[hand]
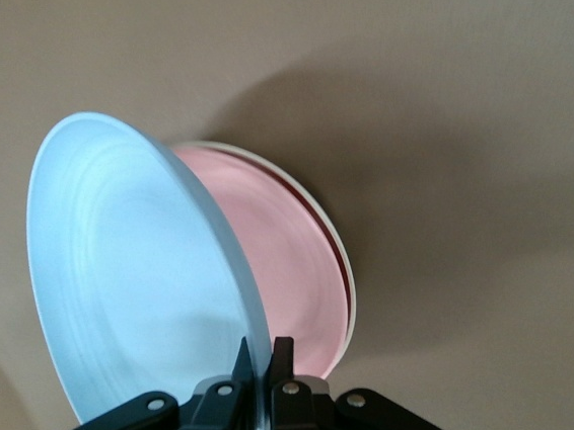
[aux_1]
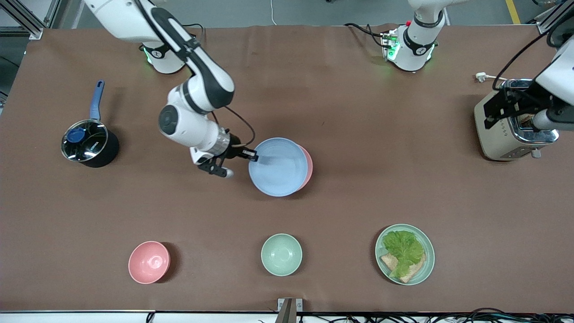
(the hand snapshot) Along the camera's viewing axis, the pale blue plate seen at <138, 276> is 22 centimeters out.
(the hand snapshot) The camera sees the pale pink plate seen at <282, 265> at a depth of 26 centimeters.
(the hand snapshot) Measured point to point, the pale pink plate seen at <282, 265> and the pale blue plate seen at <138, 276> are 9 centimeters apart.
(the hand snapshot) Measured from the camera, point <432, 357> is 26 centimeters away.
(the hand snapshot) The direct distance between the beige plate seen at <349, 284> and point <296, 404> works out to 13 centimeters.
